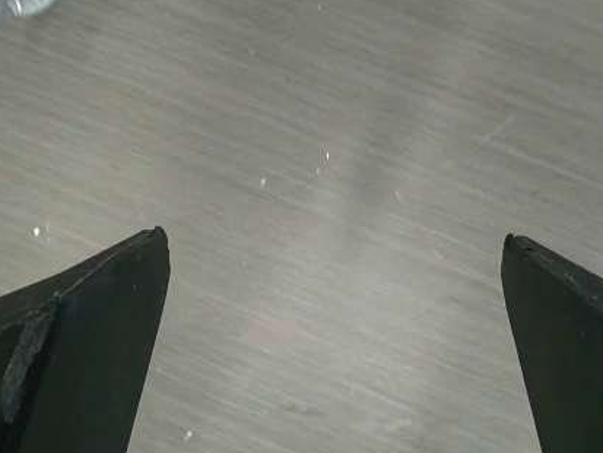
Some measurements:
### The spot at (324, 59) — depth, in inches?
15.1 inches

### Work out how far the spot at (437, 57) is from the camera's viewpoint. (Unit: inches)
14.7 inches

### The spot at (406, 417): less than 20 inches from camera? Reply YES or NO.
YES

